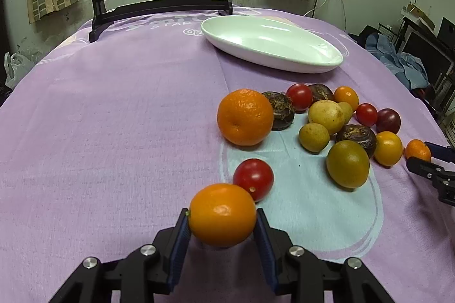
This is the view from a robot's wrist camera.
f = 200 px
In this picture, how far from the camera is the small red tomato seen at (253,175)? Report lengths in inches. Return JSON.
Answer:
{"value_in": 4.8}
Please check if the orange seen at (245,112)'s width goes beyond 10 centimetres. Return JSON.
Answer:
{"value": false}
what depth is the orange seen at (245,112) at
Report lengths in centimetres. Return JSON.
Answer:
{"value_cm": 14.0}
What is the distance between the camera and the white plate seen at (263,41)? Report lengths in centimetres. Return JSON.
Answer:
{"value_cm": 31.8}
